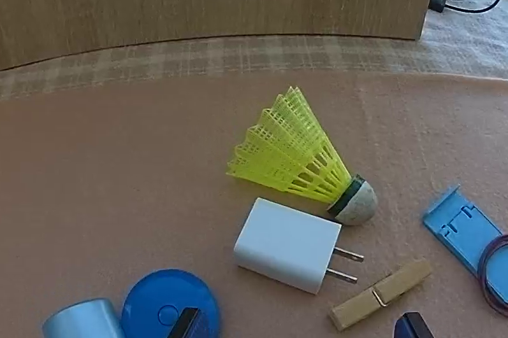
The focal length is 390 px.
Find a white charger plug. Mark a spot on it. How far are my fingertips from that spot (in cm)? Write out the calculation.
Where the fingertips would meet: pixel (301, 314), depth ≈ 13.1 cm
White charger plug: pixel (291, 244), depth ≈ 19.3 cm
Ahead = object depth − fingertip depth = 19.3 − 13.1 = 6.2 cm
Right of the fingertips ≈ -0.5 cm
Down from the fingertips ≈ -1.9 cm
Distance = √(ahead² + right² + down²) = √(6.2² + (-0.5)² + (-1.9)²) = 6.5 cm
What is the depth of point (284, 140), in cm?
19.6
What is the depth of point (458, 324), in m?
0.201
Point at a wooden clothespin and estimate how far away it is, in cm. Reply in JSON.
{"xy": [380, 293], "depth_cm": 19.4}
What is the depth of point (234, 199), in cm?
22.9
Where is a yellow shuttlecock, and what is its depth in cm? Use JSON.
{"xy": [301, 161], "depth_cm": 20.2}
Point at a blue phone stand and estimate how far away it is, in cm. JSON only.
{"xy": [478, 244], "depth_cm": 22.2}
